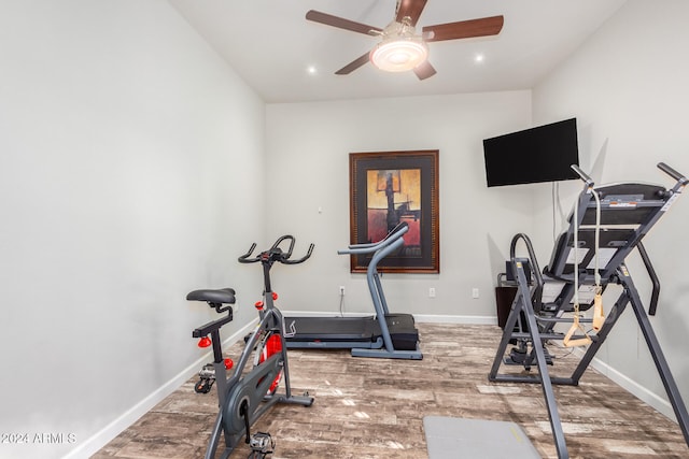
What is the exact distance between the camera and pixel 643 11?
2.27 metres

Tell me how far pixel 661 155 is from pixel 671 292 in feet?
3.08

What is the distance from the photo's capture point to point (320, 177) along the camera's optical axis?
431 centimetres

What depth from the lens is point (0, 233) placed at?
133 cm

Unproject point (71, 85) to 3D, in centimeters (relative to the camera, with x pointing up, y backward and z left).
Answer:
(76, -165, 144)

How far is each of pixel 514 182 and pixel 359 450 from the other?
9.99 ft

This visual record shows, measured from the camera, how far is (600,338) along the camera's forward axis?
214 cm

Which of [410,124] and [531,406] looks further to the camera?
[410,124]

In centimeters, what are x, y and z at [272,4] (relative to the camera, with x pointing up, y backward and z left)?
(172, -239, 55)

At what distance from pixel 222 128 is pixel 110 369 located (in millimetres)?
2316

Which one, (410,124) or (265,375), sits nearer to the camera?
(265,375)

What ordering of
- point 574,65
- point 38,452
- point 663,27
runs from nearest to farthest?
point 38,452 → point 663,27 → point 574,65

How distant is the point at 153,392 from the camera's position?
7.20 feet

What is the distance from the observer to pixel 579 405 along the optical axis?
2.19 m

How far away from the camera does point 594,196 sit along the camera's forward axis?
1.59m

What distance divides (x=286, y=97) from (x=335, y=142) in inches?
33.9

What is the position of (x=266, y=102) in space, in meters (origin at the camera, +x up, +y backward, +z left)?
(1.76, -4.32, 1.08)

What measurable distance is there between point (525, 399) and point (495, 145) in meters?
2.65

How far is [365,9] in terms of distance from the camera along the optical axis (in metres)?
2.42

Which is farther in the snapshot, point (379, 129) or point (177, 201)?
point (379, 129)

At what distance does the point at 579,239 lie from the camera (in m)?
1.78

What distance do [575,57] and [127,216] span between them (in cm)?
414

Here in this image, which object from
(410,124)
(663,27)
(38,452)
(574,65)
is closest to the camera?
(38,452)
